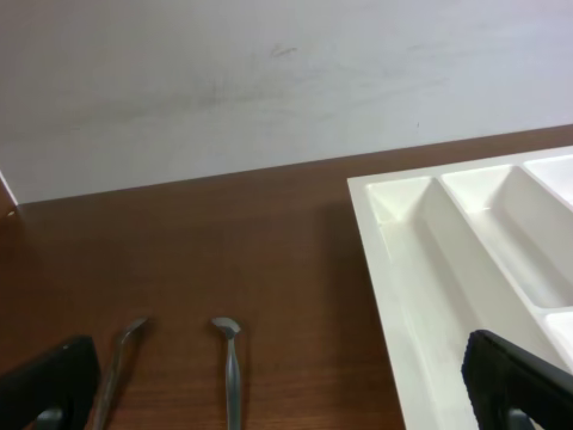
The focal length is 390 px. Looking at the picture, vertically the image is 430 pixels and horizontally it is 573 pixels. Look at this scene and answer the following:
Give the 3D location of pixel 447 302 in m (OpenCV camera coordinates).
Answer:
(0.131, 0.072, 0.317)

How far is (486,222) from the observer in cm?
39.9

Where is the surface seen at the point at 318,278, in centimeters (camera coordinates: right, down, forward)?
(3.0, 6.1, 36.9)

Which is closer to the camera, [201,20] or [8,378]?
[8,378]

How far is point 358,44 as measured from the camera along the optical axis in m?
0.531

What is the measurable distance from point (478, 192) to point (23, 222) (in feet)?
2.128

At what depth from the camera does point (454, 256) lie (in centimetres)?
34.5

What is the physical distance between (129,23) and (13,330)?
16.27 inches

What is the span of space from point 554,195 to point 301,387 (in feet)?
0.895

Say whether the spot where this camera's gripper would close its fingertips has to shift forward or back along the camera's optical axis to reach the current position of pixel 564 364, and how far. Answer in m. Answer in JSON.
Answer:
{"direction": "forward", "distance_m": 0.109}

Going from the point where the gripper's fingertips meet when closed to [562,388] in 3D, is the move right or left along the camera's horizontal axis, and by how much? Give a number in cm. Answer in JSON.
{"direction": "right", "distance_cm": 4.8}

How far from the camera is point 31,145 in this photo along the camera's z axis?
24.46 inches

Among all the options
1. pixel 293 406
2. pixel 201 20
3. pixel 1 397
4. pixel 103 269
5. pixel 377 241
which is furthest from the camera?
pixel 201 20

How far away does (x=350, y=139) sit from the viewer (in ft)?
1.946

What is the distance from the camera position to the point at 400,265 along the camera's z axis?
1.198 ft

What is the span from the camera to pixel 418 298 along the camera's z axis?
0.326 metres

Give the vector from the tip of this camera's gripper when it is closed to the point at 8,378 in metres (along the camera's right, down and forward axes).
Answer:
(-0.049, -0.005, -0.026)

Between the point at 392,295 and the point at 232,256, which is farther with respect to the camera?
the point at 232,256

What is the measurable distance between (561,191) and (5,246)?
0.704 meters

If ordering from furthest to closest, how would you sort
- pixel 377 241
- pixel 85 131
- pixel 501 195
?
1. pixel 85 131
2. pixel 501 195
3. pixel 377 241

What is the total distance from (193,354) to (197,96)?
392 mm

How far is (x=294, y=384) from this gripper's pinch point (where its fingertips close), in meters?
0.201

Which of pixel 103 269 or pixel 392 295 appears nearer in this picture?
pixel 392 295

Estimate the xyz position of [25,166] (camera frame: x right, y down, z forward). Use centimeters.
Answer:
(-43.5, -8.1, 63.8)

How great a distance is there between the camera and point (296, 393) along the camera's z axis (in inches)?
10.60

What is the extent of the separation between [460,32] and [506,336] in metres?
0.426

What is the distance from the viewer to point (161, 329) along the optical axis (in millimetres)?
346
